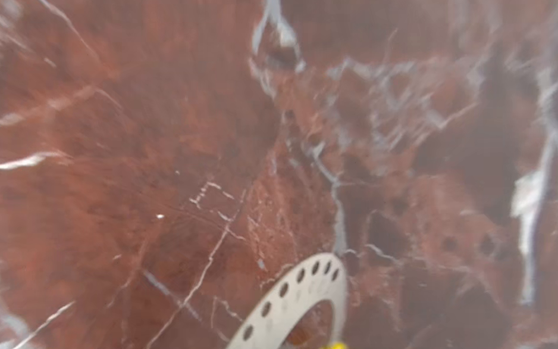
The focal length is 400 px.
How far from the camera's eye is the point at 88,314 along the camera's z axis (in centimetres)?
11.9

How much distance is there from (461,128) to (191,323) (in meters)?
0.152

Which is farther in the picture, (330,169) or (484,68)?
(484,68)

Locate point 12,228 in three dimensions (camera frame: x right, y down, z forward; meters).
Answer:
(-0.081, 0.014, 0.107)

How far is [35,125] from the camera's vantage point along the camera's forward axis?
0.113 metres

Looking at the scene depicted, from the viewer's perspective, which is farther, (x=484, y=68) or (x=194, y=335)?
(x=484, y=68)

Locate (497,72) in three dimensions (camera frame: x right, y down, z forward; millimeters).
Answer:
(95, -40, 233)

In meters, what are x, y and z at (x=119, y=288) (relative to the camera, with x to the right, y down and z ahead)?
(-0.054, 0.036, 0.125)

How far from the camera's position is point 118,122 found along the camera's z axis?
0.128 meters

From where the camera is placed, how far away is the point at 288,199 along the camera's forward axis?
0.544ft

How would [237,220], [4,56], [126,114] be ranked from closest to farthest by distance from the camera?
1. [4,56]
2. [126,114]
3. [237,220]

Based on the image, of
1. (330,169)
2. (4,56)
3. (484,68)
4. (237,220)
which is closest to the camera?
(4,56)

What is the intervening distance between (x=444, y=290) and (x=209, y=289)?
0.124 meters

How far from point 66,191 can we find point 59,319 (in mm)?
40

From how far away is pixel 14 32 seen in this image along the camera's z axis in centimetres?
11.1

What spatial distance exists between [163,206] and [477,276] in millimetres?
167

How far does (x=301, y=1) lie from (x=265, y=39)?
21 millimetres

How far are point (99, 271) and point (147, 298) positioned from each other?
0.019 meters

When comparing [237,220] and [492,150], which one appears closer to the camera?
[237,220]

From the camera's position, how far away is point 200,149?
0.145m

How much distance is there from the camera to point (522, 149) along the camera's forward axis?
0.244 meters

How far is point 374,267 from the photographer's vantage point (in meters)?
0.190

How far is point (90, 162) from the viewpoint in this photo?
122mm
